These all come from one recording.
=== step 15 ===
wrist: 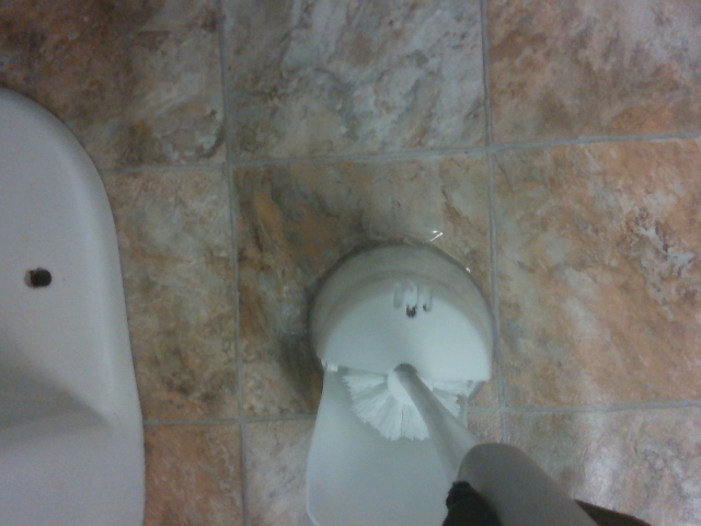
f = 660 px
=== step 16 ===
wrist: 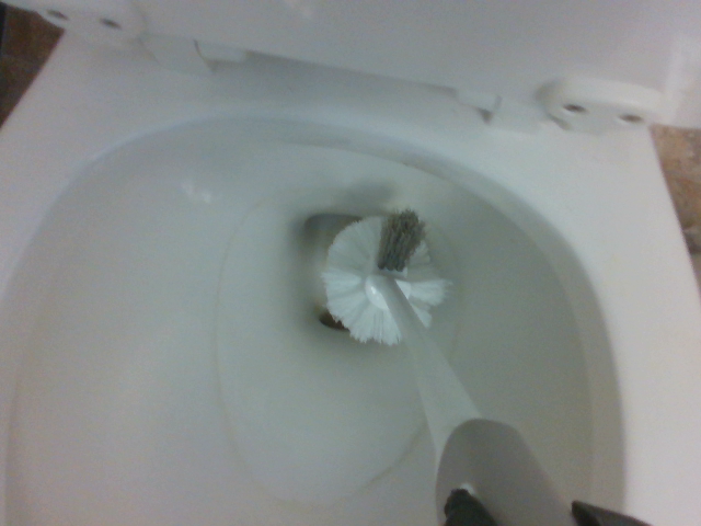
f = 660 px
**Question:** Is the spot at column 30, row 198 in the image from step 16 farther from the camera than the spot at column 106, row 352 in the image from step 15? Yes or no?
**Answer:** no

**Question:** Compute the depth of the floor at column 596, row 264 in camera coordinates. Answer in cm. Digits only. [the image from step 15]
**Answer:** 48.7

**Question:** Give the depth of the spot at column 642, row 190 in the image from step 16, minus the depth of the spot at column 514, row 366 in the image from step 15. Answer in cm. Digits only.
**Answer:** -20.9

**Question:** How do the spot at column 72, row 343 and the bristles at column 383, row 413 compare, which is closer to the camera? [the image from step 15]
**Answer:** bristles at column 383, row 413

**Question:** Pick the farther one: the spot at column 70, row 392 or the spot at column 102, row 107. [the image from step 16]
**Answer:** spot at column 70, row 392

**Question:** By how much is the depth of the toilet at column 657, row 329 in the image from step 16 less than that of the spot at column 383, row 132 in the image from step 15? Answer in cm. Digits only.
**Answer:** 22.0

